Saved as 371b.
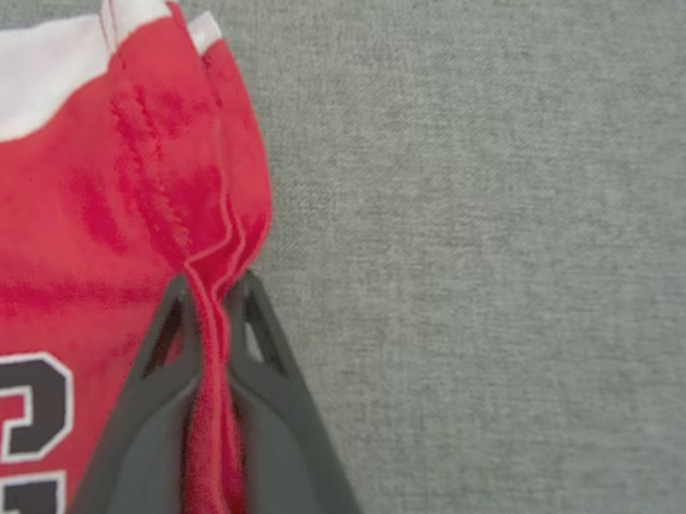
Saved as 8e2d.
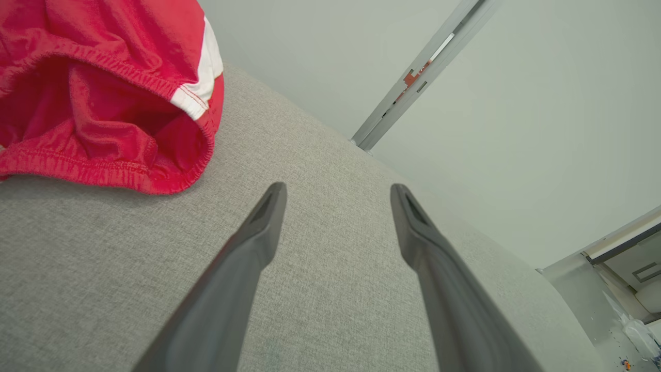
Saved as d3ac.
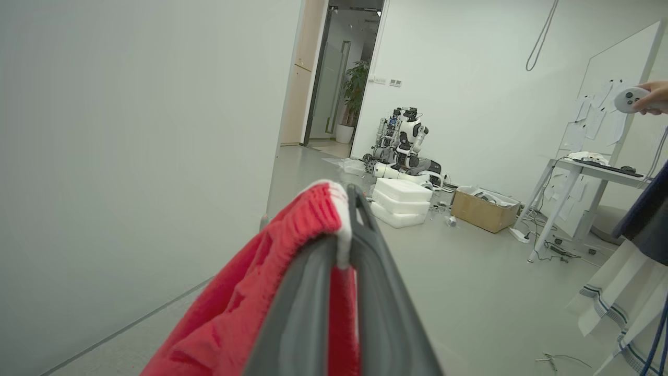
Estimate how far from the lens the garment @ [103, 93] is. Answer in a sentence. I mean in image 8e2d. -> The camera sees the garment @ [103, 93] at a depth of 6.2 inches.
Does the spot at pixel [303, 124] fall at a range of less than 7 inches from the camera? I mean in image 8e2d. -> No.
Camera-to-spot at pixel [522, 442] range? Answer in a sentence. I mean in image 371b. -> Along the camera's viewing axis, the spot at pixel [522, 442] is 5.0 inches out.
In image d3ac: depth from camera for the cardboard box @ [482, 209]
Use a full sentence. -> The camera's distance to the cardboard box @ [482, 209] comes out to 94.8 inches.
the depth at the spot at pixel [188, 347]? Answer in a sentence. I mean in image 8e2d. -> From the lens, the spot at pixel [188, 347] is about 2.0 inches away.
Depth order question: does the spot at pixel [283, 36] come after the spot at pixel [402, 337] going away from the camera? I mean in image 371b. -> Yes.
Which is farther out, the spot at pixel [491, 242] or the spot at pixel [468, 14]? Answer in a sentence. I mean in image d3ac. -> From the camera's viewpoint, the farther of the spot at pixel [491, 242] and the spot at pixel [468, 14] is the spot at pixel [468, 14].
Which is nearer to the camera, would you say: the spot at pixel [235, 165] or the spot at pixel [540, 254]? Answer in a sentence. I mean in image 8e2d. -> Looking at the spot at pixel [235, 165] and the spot at pixel [540, 254], what sits nearer the lens is the spot at pixel [235, 165].
